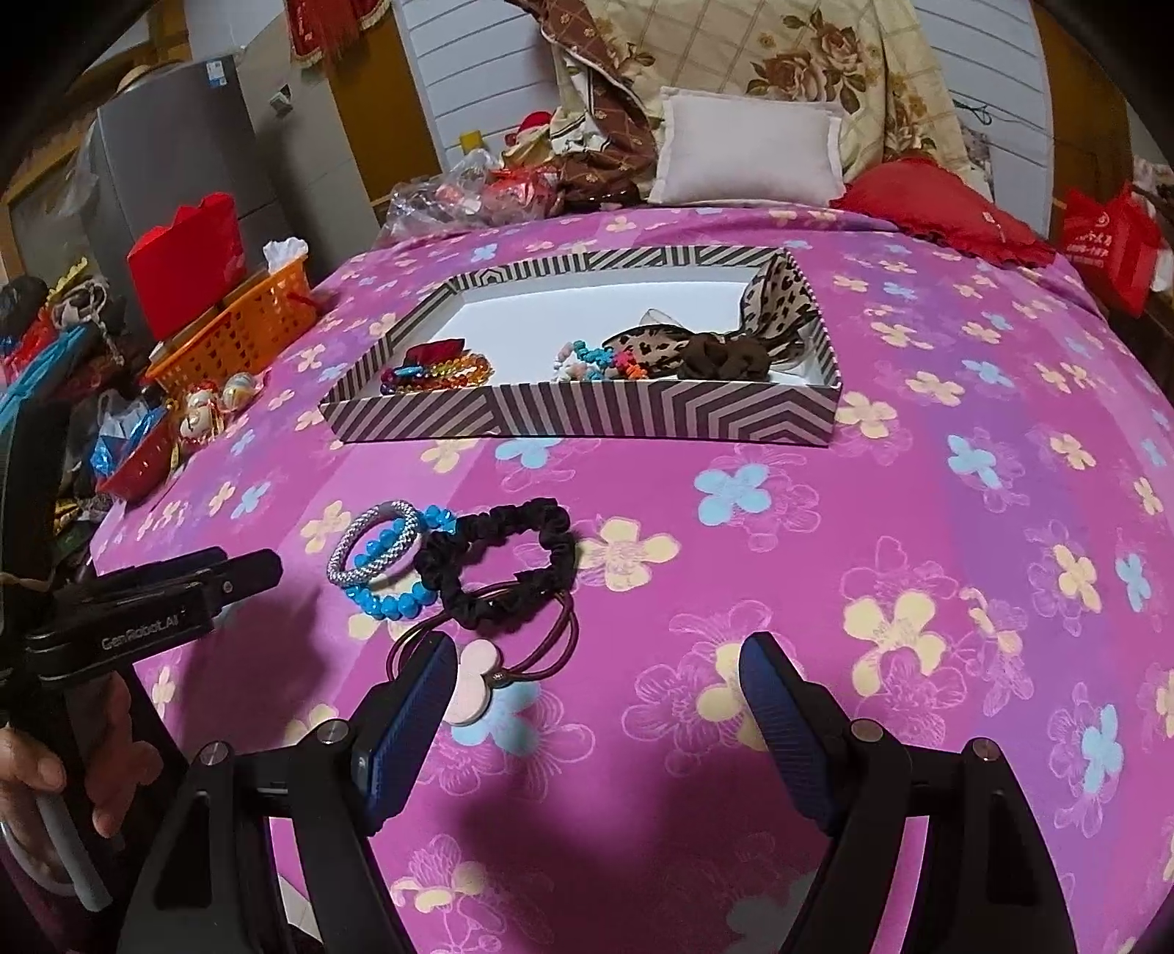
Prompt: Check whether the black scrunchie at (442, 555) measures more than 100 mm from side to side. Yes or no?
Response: no

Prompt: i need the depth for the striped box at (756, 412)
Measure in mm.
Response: 200 mm

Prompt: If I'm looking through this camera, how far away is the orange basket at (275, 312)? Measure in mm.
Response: 509 mm

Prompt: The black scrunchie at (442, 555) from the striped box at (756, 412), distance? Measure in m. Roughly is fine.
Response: 0.16 m

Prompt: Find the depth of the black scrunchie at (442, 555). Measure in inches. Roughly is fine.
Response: 7 in

